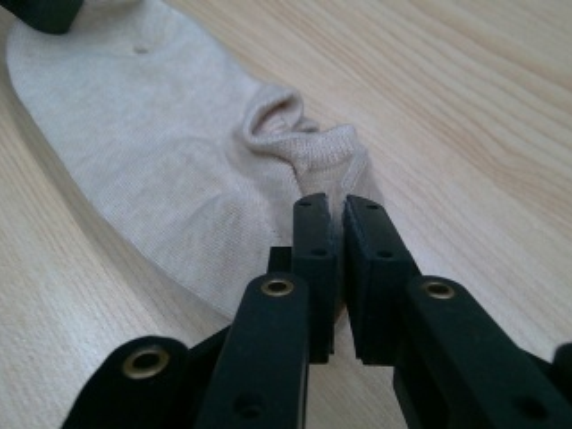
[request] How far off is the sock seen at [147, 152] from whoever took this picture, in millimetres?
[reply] 142
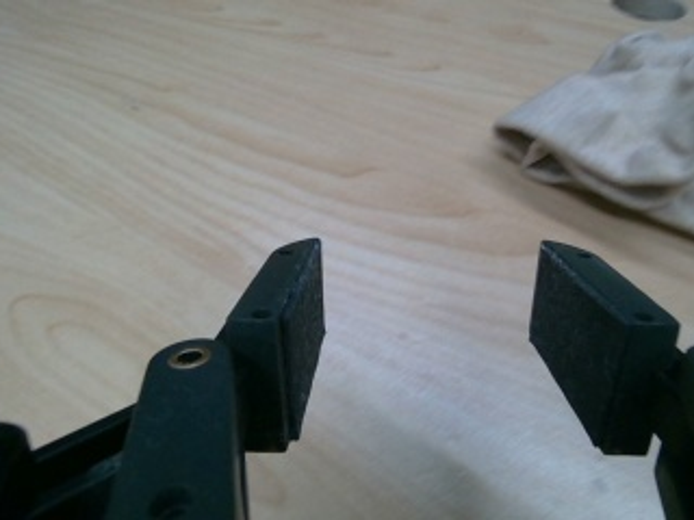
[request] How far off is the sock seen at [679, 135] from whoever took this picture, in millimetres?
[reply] 163
